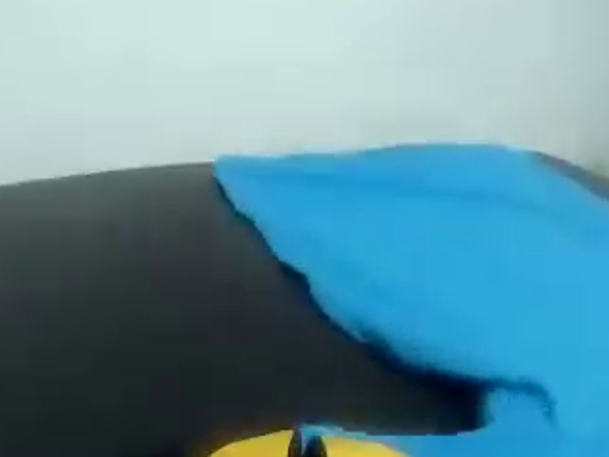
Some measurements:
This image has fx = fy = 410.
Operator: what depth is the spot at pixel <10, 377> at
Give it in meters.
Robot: 0.15 meters
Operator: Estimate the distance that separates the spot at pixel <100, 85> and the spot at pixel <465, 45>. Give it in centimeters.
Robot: 55 centimeters
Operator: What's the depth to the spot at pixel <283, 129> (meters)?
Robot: 0.56 meters
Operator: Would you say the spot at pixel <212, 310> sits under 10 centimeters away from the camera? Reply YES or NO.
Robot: NO
